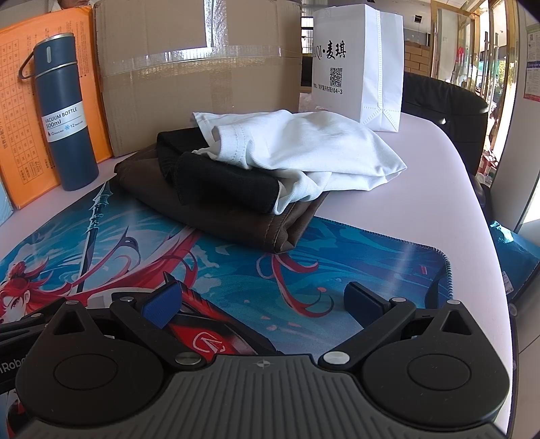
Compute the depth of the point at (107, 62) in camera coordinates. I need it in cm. 27.0
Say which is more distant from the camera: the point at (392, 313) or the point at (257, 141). point at (257, 141)
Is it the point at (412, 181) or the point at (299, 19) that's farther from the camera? point at (299, 19)
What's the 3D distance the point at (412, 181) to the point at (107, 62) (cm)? 46.7
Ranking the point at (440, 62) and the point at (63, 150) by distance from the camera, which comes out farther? point at (440, 62)
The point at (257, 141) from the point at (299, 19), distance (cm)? 47.0
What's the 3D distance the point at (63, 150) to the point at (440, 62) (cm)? 467.1
